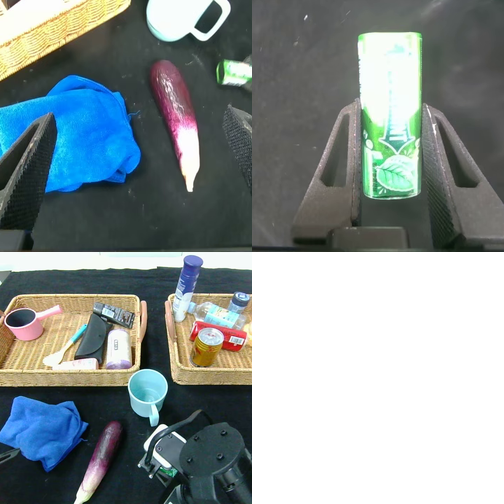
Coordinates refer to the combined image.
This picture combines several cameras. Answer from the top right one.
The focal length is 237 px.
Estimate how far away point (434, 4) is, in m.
0.13
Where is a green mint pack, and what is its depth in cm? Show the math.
Pixel: (389, 77)
Edges: (389, 32), (389, 199)
Size in the image = 199 - 32 = 167 px
True size ≈ 7.6 cm
Depth = focal length * true size / size in the image = 237 * 7.6 / 167 = 10.8 cm
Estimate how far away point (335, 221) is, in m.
0.07
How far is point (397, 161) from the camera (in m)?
0.11
